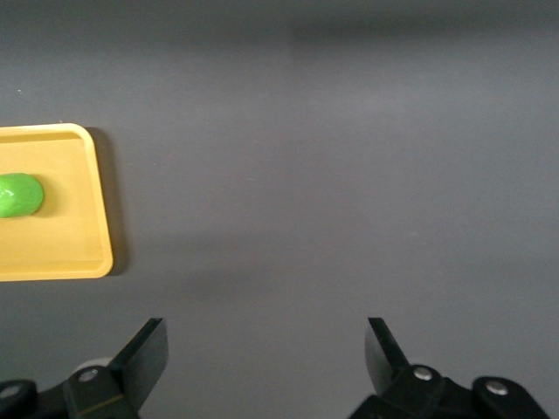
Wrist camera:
Which has more distance from the camera: the apple seen at <19, 196> or the surface at <35, 289>?
Options: the apple seen at <19, 196> | the surface at <35, 289>
the surface at <35, 289>

Which has more distance from the camera: the tray seen at <87, 253> or the surface at <444, 391>?
Options: the tray seen at <87, 253> | the surface at <444, 391>
the tray seen at <87, 253>

Which has more distance from the camera: the surface at <327, 401> or the surface at <455, 50>?
Options: the surface at <327, 401> | the surface at <455, 50>
the surface at <327, 401>

From the camera, how far is the surface at <34, 23>?
Options: 77.1 centimeters | 53.8 centimeters
53.8 centimeters

Let me know the depth of the surface at <358, 348>.
Options: 29.1 centimeters | 62.4 centimeters
62.4 centimeters

Distance of the surface at <161, 301> from the lens?
Options: 62.2 centimeters | 31.5 centimeters | 122.8 centimeters | 15.9 centimeters
62.2 centimeters

Straight-line distance, the apple seen at <19, 196> to the tray seen at <87, 253>?
Options: 14.0 centimeters | 22.3 centimeters
14.0 centimeters

